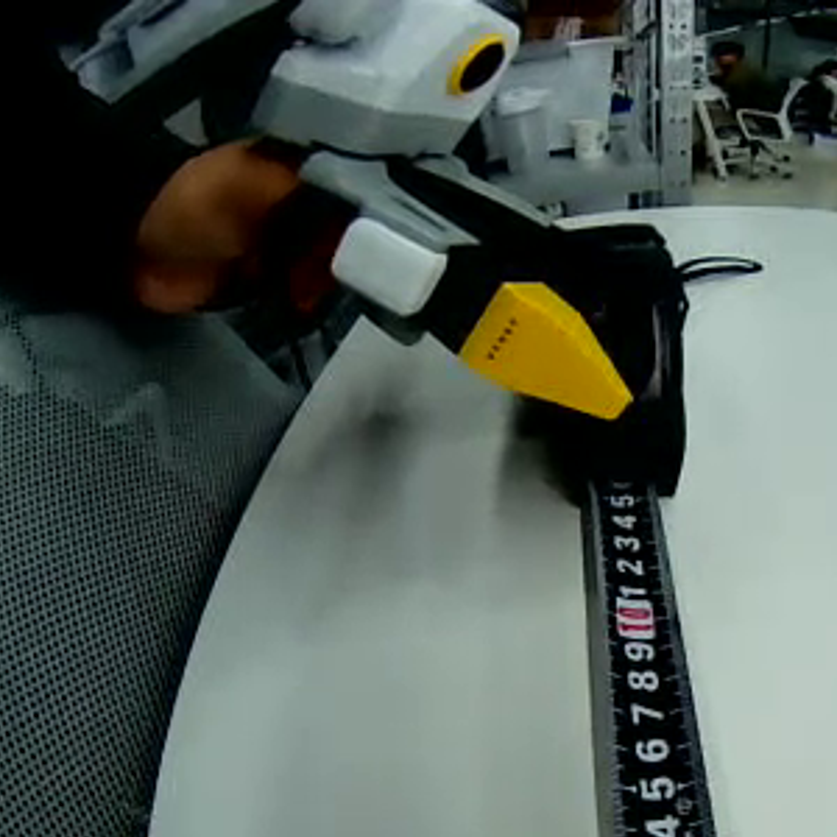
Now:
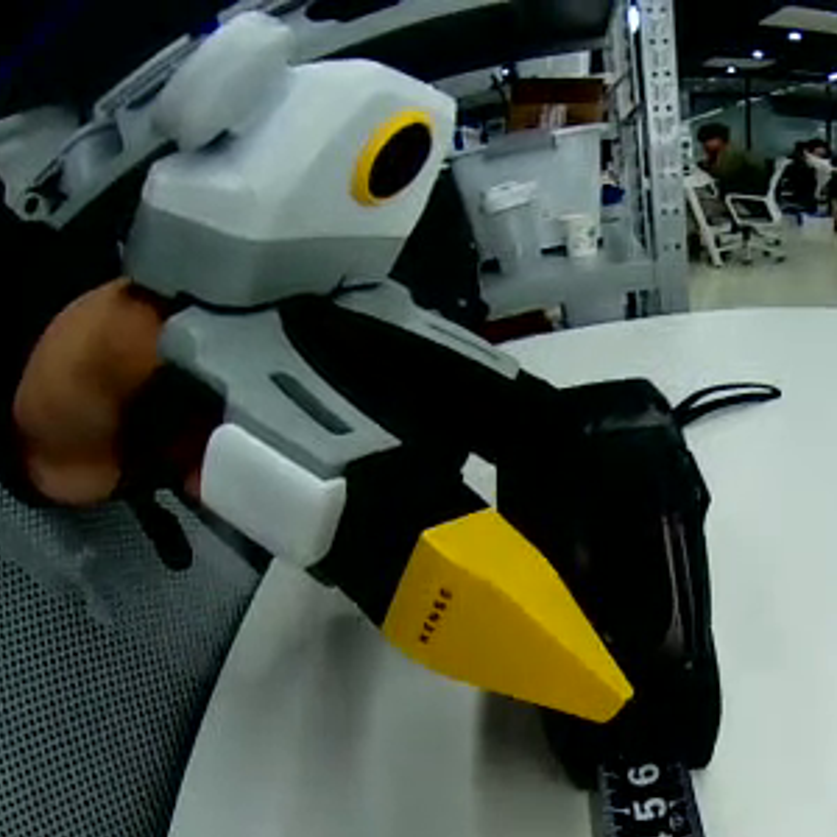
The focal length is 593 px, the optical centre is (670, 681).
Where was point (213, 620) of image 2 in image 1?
[259, 435]
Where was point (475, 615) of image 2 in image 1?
[531, 337]
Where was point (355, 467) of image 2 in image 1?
[454, 249]
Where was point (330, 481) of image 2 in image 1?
[438, 255]
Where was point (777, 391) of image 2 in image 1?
[760, 266]
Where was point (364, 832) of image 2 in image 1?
[403, 558]
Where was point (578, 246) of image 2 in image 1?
[586, 149]
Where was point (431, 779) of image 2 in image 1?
[462, 518]
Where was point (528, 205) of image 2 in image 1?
[539, 110]
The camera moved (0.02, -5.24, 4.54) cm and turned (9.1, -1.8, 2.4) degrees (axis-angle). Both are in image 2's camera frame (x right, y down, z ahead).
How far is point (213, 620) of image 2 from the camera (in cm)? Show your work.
In image 1: (259, 435)
Lens distortion: too large to triangulate
Depth ~ 21.3 cm
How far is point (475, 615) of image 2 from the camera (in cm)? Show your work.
In image 1: (531, 337)
Lens distortion: too large to triangulate
Depth ~ 10.0 cm
